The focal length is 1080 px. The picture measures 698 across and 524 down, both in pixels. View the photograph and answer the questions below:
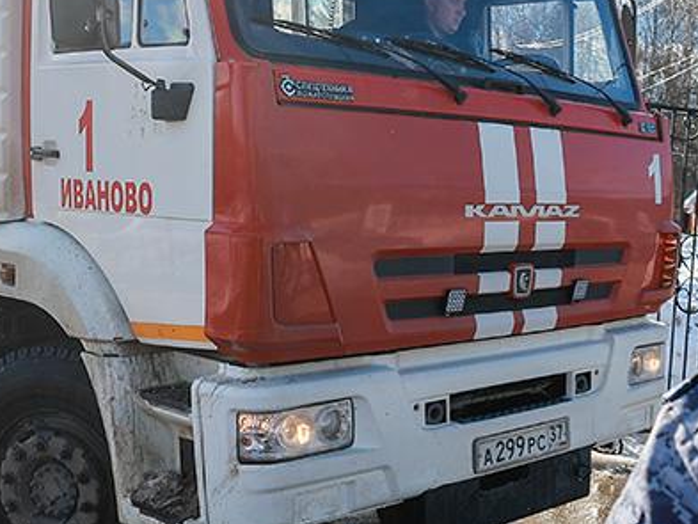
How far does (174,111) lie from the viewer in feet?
11.8

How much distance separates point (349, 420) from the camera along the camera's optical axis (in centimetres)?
357

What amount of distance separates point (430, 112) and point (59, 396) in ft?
5.69

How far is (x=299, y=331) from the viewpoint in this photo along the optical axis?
3492mm

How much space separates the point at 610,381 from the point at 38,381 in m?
2.20

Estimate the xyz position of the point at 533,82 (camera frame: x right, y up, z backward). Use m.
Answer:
(0.72, 0.69, -4.22)

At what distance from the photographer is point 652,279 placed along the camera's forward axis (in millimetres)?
4606

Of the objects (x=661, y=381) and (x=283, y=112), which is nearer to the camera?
(x=283, y=112)

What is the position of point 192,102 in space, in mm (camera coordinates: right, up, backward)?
(-457, 484, -3585)

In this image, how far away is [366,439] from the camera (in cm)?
360

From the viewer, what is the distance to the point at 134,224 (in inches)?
152

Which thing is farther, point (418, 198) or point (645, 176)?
point (645, 176)

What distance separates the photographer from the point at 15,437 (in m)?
4.45

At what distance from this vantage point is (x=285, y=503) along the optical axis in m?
3.44

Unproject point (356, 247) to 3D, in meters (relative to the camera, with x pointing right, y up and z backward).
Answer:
(0.04, 0.04, -3.56)

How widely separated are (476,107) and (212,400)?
138 centimetres

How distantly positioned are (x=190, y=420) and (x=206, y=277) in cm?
45

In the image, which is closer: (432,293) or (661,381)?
(432,293)

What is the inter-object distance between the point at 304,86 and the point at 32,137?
51.0 inches

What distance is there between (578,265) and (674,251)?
81 centimetres

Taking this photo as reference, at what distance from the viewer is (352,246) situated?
3557 mm
